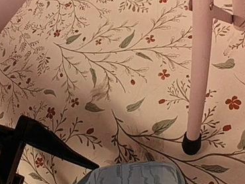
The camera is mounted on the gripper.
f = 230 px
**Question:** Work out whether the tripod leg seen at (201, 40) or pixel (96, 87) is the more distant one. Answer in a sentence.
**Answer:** As for the tripod leg seen at (201, 40) and pixel (96, 87), the farther away is pixel (96, 87).

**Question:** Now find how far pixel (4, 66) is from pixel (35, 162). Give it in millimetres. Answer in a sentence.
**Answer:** The Euclidean distance from pixel (35, 162) to pixel (4, 66) measures 255 millimetres.

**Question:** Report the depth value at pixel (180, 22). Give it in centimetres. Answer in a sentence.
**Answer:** The camera sees pixel (180, 22) at a depth of 30.2 centimetres.

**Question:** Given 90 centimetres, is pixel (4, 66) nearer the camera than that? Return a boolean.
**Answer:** True

